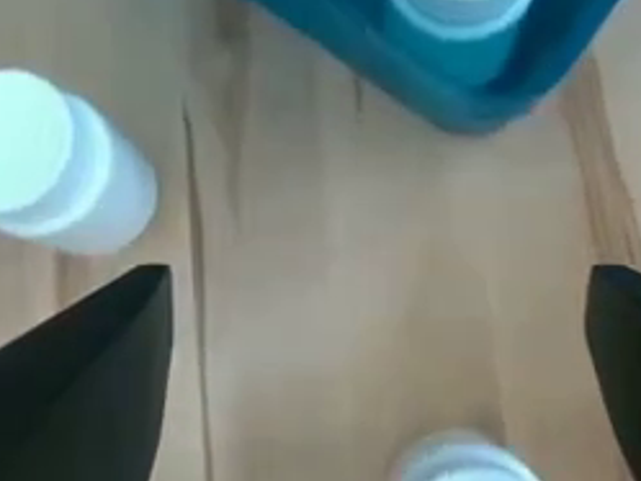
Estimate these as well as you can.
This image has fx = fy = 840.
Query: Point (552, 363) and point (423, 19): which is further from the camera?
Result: point (552, 363)
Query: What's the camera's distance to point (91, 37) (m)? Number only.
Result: 0.275
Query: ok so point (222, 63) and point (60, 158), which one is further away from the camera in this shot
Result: point (222, 63)
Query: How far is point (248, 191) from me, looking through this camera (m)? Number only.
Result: 0.263
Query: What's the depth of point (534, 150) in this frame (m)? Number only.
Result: 0.257
